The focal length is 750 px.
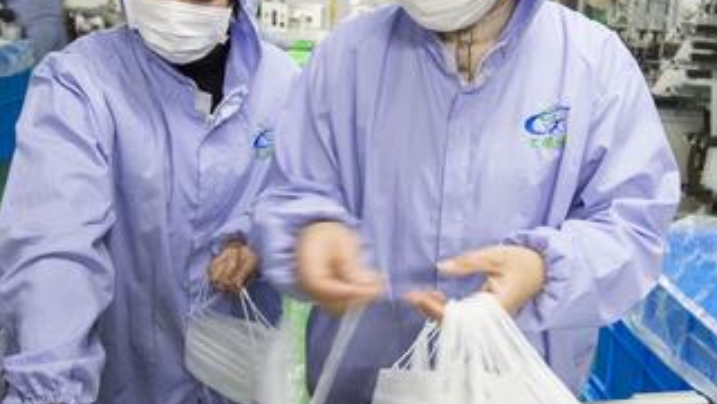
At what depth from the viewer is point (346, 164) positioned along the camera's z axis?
3.83ft

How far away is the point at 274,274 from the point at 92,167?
1.30 feet

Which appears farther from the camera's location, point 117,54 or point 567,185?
point 117,54

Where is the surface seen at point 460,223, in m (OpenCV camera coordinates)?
(0.15, 0.03, 1.08)

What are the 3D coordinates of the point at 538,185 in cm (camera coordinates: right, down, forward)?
(27, -2, 108)

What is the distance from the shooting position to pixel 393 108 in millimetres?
1125

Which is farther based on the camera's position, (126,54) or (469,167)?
(126,54)

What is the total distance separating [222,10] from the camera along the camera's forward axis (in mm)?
1455

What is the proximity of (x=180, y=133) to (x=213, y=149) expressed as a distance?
63 mm

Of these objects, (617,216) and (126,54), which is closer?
(617,216)

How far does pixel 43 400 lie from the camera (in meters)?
1.01

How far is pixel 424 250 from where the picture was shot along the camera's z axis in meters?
1.11

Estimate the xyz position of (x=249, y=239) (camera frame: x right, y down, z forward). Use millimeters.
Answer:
(-171, 60, 1271)

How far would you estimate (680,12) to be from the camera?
3993 mm

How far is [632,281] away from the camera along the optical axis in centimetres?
97

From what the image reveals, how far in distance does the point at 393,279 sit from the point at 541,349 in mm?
250

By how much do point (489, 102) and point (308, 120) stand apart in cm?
29

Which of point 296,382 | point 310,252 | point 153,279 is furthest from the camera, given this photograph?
point 153,279

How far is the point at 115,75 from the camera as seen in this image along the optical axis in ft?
4.61

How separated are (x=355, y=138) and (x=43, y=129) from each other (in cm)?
50

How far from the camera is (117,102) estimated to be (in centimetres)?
137

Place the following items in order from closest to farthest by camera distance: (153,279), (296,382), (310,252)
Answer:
1. (310,252)
2. (296,382)
3. (153,279)

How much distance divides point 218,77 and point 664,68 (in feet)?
10.2
